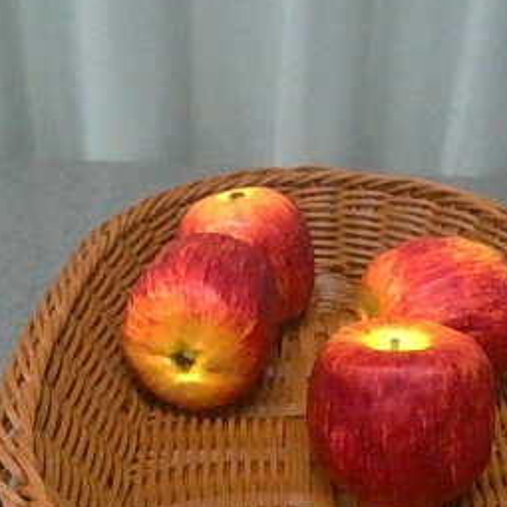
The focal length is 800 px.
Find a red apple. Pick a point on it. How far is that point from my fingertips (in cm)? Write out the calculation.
Where the fingertips would meet: pixel (319, 489), depth ≈ 10.2 cm
Red apple: pixel (257, 215), depth ≈ 37.4 cm
Ahead = object depth - fingertip depth = 37.4 - 10.2 = 27.2 cm
Right of the fingertips ≈ -0.5 cm
Down from the fingertips ≈ -7.2 cm
Distance = sqrt(ahead^2 + right^2 + down^2) = sqrt(27.2^2 + (-0.5)^2 + (-7.2)^2) = 28.1 cm
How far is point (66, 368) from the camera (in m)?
0.299
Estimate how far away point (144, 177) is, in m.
0.641
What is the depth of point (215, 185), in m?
0.440
